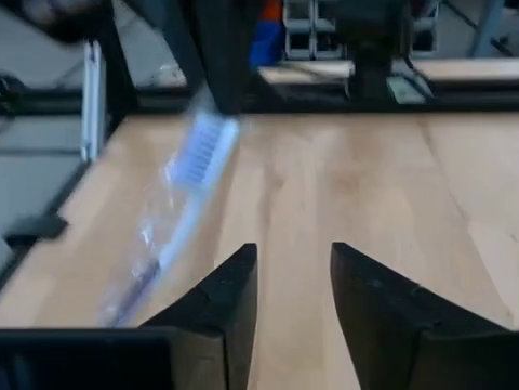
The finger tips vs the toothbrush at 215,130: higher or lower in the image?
Lower.

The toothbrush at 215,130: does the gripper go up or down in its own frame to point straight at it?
up

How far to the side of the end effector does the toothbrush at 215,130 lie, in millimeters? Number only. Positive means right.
-26

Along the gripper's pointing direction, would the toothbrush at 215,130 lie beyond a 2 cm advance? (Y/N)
Y.

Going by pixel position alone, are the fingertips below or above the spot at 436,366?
Above.

